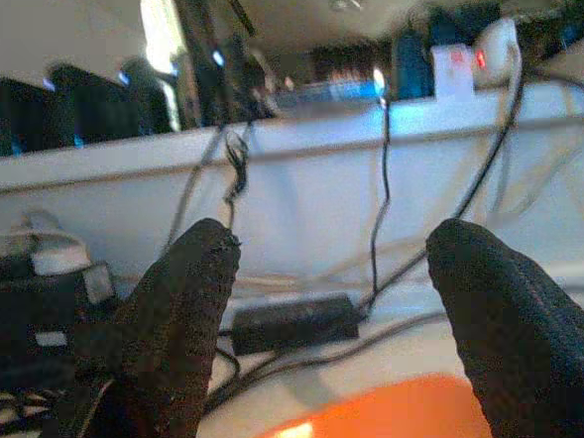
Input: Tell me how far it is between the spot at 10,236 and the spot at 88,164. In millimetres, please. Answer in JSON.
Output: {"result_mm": 119}
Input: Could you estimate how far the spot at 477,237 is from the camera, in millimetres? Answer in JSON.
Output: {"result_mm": 87}
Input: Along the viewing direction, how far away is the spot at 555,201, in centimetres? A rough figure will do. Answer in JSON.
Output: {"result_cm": 43}
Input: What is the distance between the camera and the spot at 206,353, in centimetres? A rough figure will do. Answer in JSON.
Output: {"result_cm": 8}
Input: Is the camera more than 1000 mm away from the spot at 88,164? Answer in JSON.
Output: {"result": false}
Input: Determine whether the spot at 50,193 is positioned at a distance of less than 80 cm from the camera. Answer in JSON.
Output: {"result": true}
